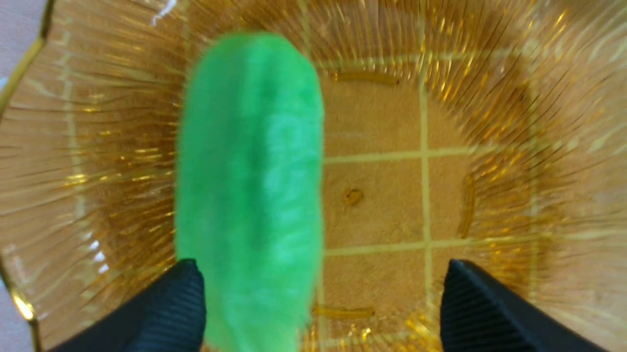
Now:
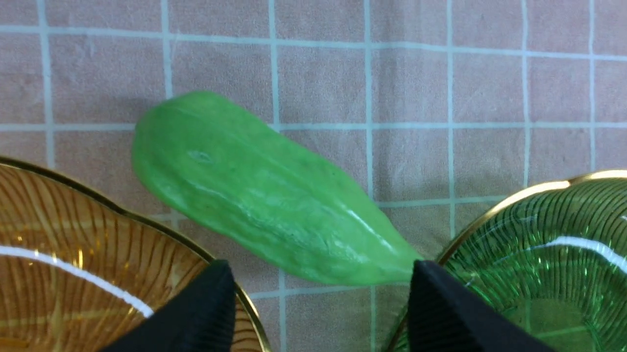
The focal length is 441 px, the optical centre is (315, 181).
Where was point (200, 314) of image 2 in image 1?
on the gripper
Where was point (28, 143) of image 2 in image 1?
out of view
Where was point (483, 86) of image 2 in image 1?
out of view
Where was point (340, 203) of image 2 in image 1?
out of view
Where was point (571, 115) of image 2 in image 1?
out of view
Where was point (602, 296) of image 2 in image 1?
out of view
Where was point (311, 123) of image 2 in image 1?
out of view
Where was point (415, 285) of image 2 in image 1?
on the gripper
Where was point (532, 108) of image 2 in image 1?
out of view
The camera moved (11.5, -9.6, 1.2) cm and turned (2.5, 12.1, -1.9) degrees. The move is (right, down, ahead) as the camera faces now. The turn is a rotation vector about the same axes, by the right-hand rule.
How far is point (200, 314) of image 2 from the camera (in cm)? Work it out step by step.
Match in image 1: it moves with the camera, so can't triangulate
Estimated depth ~ 8.6 cm
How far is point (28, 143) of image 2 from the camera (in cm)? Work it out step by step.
Match in image 1: out of view, so can't triangulate
Estimated depth ~ 17.8 cm
